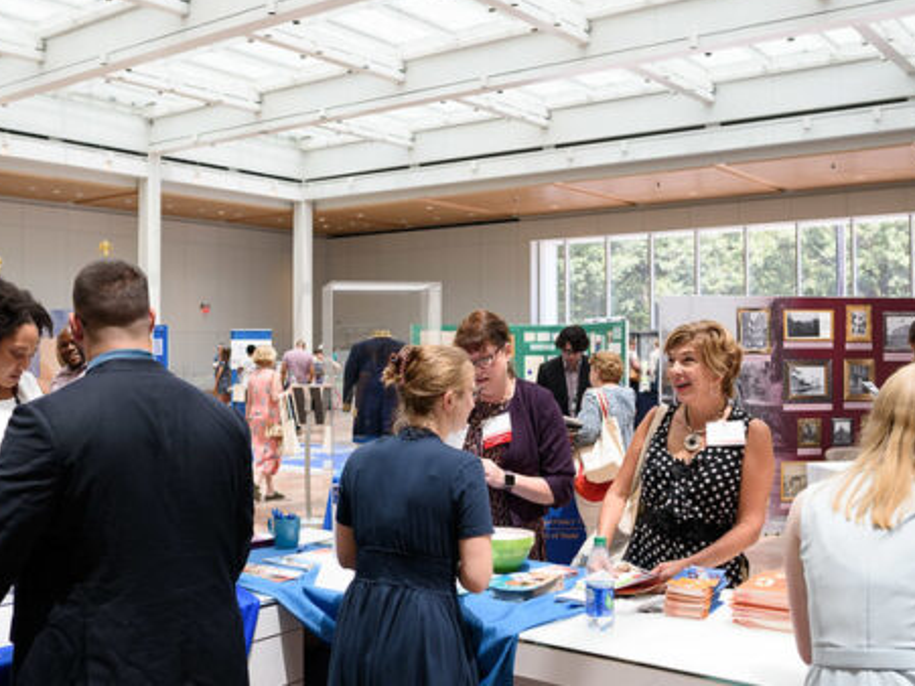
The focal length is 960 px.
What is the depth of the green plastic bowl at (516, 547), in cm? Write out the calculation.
Endpoints: (506, 527), (506, 573)
Real size ~ 14.1 cm
Apparent size = 573 - 527 = 46 px
Depth = focal length * real size / apparent size = 960 * 14.1 / 46 = 294.3 cm
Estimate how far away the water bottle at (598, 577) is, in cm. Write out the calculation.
Endpoints: (601, 535), (601, 630)
Real size ~ 24.2 cm
Apparent size = 630 - 535 = 95 px
Depth = focal length * real size / apparent size = 960 * 24.2 / 95 = 244.5 cm
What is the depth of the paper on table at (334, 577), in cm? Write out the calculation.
Endpoints: (317, 569), (353, 579)
Real size ~ 11.5 cm
Apparent size = sqrt((353 - 317)**2 + (579 - 569)**2) = 37 px
Depth = focal length * real size / apparent size = 960 * 11.5 / 37 = 298.4 cm
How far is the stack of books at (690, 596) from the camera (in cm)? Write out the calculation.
Endpoints: (664, 593), (722, 592)
Real size ~ 15.6 cm
Apparent size = sqrt((722 - 664)**2 + (593 - 592)**2) = 58 px
Depth = focal length * real size / apparent size = 960 * 15.6 / 58 = 258.2 cm
